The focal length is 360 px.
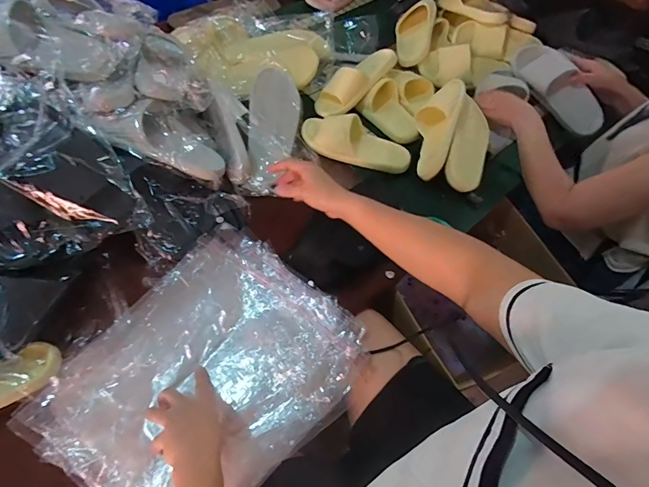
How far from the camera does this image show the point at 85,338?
0.593m

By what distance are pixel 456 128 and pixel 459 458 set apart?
65.5 centimetres

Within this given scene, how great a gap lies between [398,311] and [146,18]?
76.8 cm

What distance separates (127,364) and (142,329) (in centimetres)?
5.6

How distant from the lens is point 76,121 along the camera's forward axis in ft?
2.092

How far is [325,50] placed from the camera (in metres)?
0.921

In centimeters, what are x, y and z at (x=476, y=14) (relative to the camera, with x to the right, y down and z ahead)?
(42.4, -63.8, 100.8)

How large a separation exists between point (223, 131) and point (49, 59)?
0.315 metres

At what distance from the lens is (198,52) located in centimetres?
90.5

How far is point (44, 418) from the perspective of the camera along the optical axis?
0.495 metres

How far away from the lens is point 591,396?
0.218m

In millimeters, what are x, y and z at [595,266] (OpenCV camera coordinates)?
(651, 54, 871)

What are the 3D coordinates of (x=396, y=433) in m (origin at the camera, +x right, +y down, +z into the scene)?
(0.112, 0.297, 0.567)

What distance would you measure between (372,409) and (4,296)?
22.84 inches

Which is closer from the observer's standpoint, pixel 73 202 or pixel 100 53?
pixel 73 202

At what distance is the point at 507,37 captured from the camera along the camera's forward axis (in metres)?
1.028

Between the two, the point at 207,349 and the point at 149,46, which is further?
the point at 149,46

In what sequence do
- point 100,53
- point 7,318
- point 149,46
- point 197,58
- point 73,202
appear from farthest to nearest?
point 197,58
point 149,46
point 100,53
point 73,202
point 7,318

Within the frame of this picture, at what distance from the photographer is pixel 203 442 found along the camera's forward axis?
1.510ft

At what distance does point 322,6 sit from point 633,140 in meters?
0.937

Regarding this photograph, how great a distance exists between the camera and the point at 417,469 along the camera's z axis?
0.297 meters

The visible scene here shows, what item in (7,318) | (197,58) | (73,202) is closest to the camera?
(7,318)
